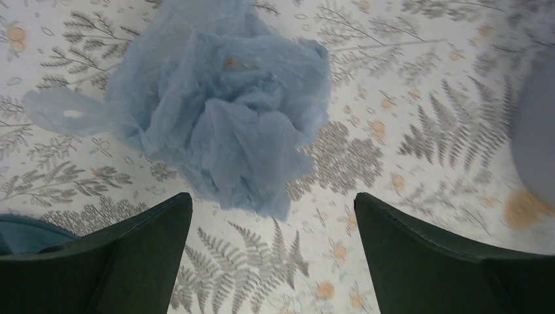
> i need the depth for the surface at (x=287, y=188)
Use cm. Number only.
27.4
> how far away is the surface at (x=175, y=250) from the camera in this shot
Use cm. Number only.
12.6
> Is the gap between the camera and the surface at (x=478, y=221) smaller than 10 cm?
no
> The surface at (x=377, y=210) or the surface at (x=268, y=283), which one's closer?
surface at (x=377, y=210)
> Let me know the depth of the surface at (x=394, y=261). Use cm. Number only.
10.2
> What's the depth to the surface at (x=489, y=199), in cm? Number only.
30.4
> How far do you reckon the surface at (x=489, y=199) is from the surface at (x=175, y=250), in cm? Number only.
32.9
> How far would I have to move to get from the surface at (x=377, y=210) to the surface at (x=478, y=221) in a straight line, in cm? Number only.
26.0
